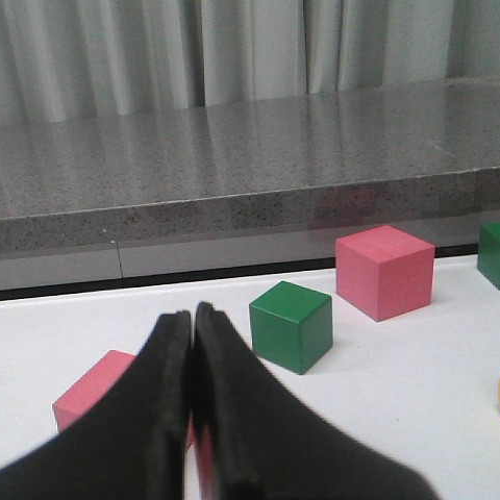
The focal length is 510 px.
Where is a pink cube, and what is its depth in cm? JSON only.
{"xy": [383, 263], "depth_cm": 43.8}
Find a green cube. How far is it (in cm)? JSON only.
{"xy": [291, 315], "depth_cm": 39.5}
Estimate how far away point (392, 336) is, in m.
0.436
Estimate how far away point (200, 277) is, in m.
0.587
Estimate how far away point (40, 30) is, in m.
1.065
